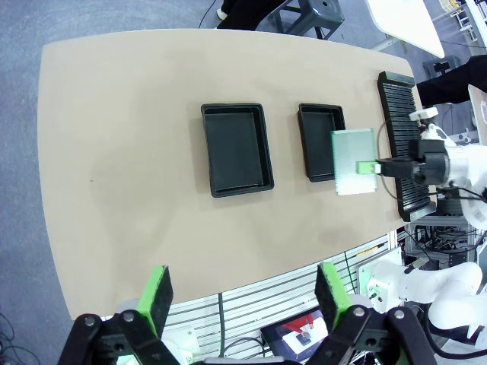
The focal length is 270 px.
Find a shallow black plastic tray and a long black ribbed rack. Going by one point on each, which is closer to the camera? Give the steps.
Shallow black plastic tray: pixel (240, 170), depth ≈ 58.8 cm
Long black ribbed rack: pixel (415, 204), depth ≈ 77.7 cm
Compare the depths: 58.8 < 77.7
Answer: shallow black plastic tray
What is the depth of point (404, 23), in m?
0.892
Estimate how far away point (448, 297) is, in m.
0.533
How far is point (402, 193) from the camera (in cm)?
75.6
